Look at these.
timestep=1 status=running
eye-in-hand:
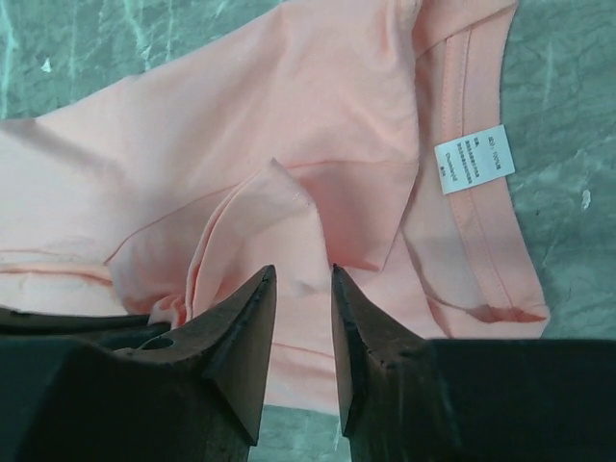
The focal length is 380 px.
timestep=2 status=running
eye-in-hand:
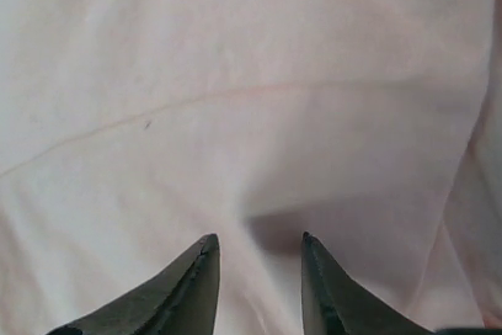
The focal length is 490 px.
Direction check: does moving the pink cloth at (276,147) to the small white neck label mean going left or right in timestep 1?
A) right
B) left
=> A
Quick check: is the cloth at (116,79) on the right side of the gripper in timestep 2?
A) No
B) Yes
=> A
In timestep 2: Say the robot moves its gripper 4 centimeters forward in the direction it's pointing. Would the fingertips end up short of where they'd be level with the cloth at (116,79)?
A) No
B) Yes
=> B
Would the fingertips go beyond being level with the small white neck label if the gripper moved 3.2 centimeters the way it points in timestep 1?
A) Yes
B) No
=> B
